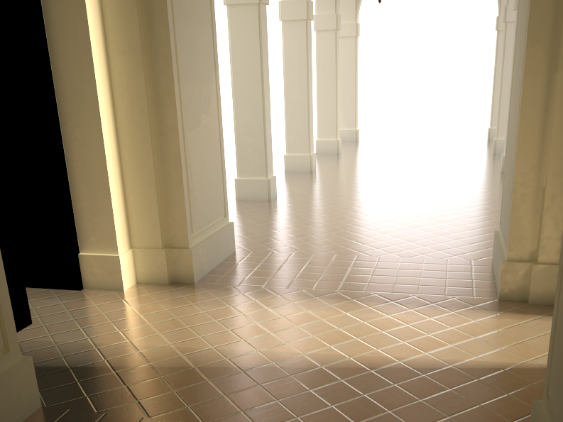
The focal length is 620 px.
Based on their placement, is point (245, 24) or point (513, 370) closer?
point (513, 370)

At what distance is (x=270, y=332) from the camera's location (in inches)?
231

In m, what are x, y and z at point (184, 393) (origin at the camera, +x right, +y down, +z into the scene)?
(-0.76, 1.42, 4.73)

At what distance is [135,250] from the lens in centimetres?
748

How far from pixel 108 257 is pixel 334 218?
15.1ft

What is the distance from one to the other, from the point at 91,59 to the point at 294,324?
3.48 meters

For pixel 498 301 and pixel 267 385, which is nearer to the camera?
pixel 267 385

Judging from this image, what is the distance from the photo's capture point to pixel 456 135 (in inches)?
957

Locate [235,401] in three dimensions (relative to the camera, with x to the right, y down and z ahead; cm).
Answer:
(-35, 144, 458)

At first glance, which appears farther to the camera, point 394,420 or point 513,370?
point 513,370

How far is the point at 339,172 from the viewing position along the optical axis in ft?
52.2

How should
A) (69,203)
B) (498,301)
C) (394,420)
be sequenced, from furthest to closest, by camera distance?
(69,203), (498,301), (394,420)

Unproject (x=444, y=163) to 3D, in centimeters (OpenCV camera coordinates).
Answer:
(439, -126, 1696)

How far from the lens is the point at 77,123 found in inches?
277

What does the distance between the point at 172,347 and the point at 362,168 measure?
11591 mm

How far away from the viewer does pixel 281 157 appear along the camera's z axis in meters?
19.4

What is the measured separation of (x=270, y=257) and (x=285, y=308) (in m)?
2.02

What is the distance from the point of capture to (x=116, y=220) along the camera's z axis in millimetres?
7202

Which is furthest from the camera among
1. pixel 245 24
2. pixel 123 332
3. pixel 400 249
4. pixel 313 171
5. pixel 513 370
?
pixel 313 171

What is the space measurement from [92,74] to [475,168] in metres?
11.4

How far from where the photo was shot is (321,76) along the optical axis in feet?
63.9

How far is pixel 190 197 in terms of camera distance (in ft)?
24.5

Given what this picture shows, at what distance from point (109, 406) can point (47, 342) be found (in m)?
1.57
